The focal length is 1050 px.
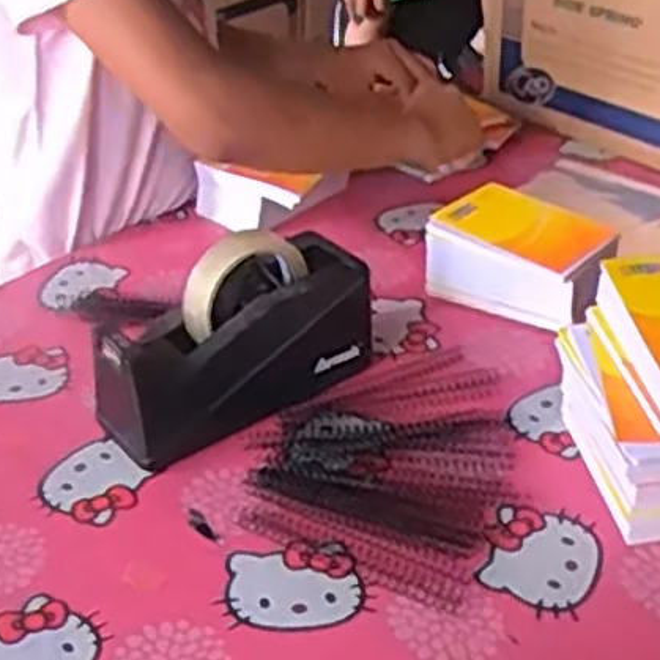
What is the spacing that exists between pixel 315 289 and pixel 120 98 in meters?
0.310

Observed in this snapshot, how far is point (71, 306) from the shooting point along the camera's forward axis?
3.013 feet

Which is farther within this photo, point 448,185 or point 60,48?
point 448,185

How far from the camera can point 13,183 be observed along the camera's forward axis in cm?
99.6

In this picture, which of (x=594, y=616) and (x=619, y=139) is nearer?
(x=594, y=616)

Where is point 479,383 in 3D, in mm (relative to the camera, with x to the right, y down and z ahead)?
(114, 42, 804)

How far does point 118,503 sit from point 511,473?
10.56 inches

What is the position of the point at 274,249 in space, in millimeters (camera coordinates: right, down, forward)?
(-40, -57, 761)

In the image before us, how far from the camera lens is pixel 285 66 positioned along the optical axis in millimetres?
1082

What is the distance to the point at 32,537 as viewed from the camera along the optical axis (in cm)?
67.8

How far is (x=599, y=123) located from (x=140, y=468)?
2.209 ft

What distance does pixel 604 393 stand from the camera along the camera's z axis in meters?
0.670

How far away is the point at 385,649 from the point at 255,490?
15.5 centimetres

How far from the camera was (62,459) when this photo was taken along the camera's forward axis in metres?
0.741

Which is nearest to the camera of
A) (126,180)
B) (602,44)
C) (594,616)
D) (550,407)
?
(594,616)

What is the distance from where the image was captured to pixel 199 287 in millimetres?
724

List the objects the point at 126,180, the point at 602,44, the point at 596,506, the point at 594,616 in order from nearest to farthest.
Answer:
1. the point at 594,616
2. the point at 596,506
3. the point at 126,180
4. the point at 602,44

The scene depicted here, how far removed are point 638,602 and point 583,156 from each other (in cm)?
64.8

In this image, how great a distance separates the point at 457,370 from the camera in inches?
32.33

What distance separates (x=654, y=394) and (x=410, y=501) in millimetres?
172

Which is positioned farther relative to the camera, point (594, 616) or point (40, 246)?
point (40, 246)

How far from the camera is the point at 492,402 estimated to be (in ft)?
2.571

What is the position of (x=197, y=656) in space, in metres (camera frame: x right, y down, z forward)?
(-0.077, 0.190, 0.594)
